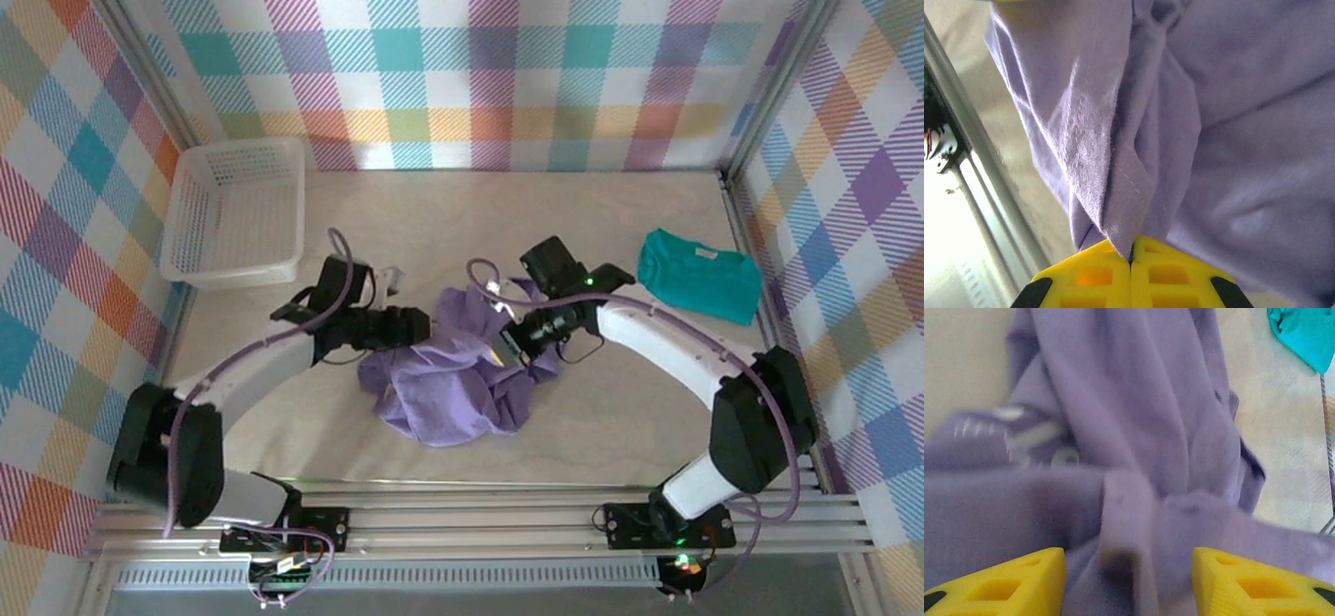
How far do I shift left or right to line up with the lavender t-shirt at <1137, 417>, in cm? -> right by 0.7
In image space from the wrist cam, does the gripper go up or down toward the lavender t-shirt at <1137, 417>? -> up
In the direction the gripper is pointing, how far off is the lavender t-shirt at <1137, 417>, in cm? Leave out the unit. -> 11.0
